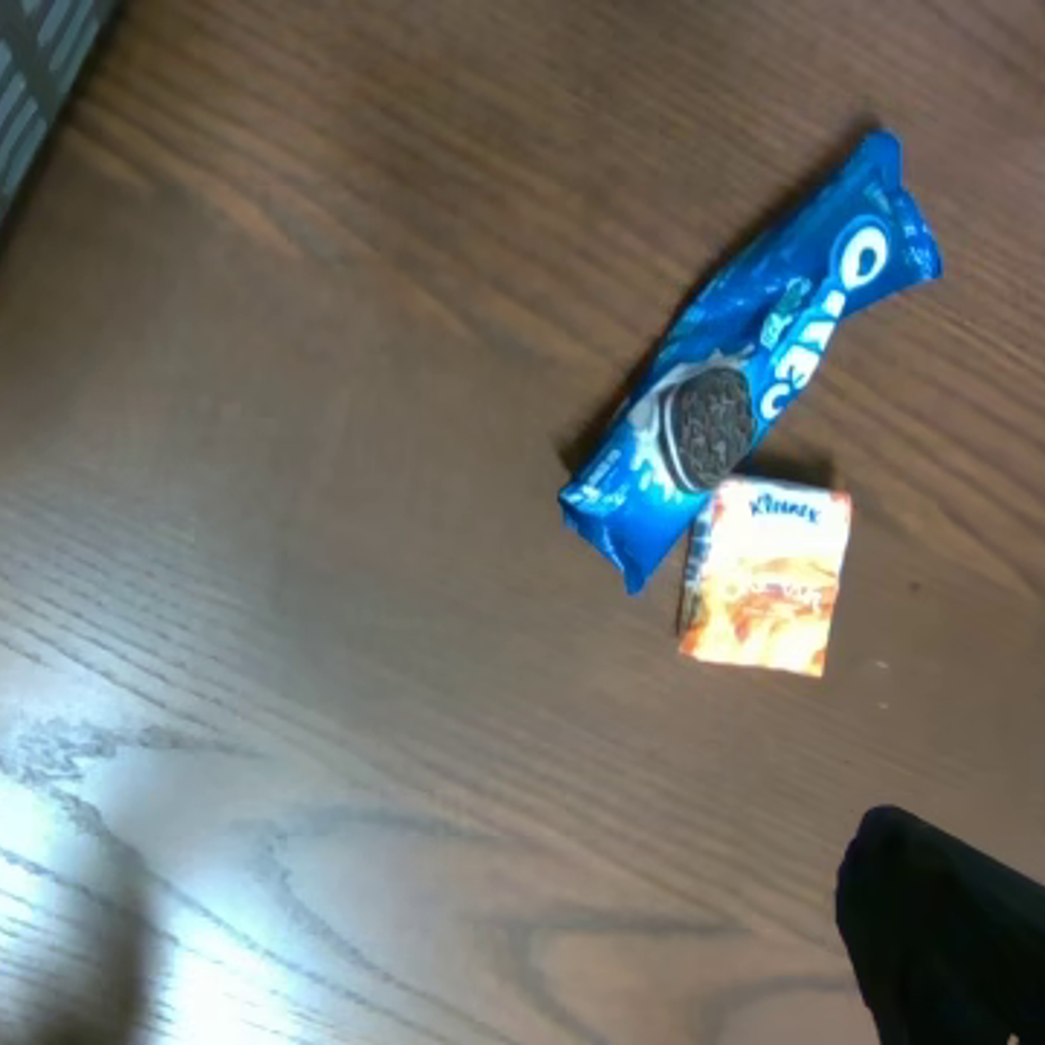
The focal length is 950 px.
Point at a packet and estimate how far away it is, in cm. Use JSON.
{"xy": [849, 251], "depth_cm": 33.8}
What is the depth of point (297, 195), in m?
0.355
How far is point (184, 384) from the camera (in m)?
0.356
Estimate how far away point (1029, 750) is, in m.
0.413
